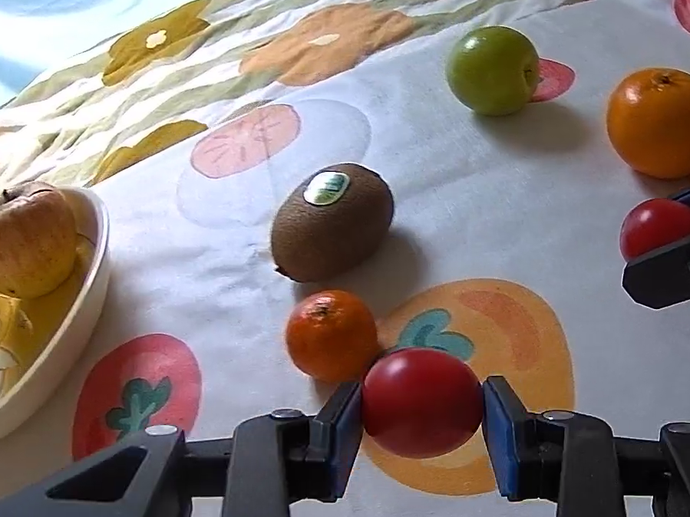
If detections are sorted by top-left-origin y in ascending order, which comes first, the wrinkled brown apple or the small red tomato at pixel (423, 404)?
The wrinkled brown apple.
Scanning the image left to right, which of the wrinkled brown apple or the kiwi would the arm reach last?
The kiwi.
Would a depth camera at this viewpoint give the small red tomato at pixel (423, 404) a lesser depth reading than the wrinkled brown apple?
Yes.
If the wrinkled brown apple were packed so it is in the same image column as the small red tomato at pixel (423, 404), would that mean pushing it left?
No.
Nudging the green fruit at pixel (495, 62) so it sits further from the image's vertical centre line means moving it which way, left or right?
Right.
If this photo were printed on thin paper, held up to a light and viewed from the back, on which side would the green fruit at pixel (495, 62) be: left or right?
Left.
